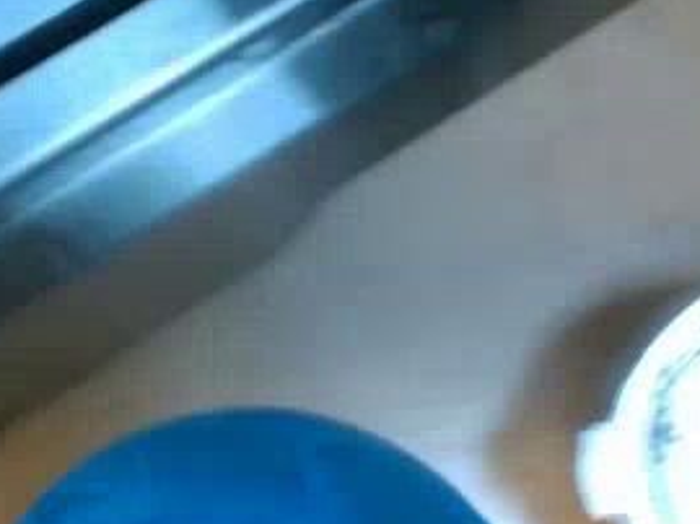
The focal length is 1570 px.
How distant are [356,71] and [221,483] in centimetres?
11.3

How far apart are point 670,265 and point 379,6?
0.280ft

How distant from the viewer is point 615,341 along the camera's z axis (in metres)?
0.278

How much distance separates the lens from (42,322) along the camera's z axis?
220 mm

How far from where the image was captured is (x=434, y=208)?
0.277 m

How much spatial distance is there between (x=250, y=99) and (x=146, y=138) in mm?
16

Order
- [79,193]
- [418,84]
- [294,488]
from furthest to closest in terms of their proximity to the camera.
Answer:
[418,84], [79,193], [294,488]

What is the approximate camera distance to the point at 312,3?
221 millimetres

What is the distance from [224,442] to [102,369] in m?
0.144

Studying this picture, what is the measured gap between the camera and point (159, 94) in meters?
0.216

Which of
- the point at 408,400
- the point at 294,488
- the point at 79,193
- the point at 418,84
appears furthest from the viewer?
the point at 408,400

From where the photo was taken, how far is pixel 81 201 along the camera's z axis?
0.213 metres

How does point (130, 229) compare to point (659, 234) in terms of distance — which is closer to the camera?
point (130, 229)

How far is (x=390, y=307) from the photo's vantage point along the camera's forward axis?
27.3 centimetres

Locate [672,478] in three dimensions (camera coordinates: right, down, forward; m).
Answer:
(0.051, 0.035, 0.254)

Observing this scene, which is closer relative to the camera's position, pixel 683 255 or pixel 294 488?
pixel 294 488

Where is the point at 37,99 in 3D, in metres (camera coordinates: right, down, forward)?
(-0.042, -0.022, 0.213)

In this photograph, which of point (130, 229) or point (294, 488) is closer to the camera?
point (294, 488)

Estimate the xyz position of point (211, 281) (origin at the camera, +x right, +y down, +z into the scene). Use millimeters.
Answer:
(-22, 3, 247)

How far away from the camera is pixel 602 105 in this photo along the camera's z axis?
0.932 feet

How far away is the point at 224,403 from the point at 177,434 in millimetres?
141

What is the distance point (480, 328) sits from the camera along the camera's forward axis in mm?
275
